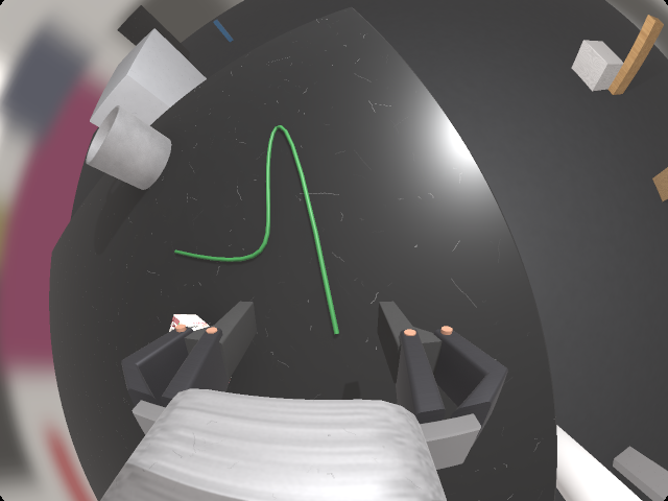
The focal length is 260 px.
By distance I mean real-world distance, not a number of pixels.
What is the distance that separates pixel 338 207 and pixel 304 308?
0.281 ft

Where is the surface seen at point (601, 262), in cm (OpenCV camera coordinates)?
(127.9, 5.7, 75.2)

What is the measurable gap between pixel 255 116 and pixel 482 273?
11.13 inches

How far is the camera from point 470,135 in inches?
42.52

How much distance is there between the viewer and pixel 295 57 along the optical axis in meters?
0.271

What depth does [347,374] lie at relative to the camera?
178mm

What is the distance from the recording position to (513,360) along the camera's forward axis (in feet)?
0.467

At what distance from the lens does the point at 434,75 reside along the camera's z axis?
3.956ft

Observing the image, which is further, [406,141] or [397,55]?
[397,55]

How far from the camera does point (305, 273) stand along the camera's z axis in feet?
0.670

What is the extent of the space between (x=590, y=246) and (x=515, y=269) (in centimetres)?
125.4

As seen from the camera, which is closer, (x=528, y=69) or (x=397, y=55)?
(x=397, y=55)

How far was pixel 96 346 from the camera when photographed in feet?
0.993

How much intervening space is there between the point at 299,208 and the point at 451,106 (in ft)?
4.430

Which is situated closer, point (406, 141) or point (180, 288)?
point (406, 141)

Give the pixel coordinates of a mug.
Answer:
(128, 149)

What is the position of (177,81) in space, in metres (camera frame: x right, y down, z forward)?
(-0.774, -0.836, 0.921)

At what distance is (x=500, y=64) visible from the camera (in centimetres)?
108.9
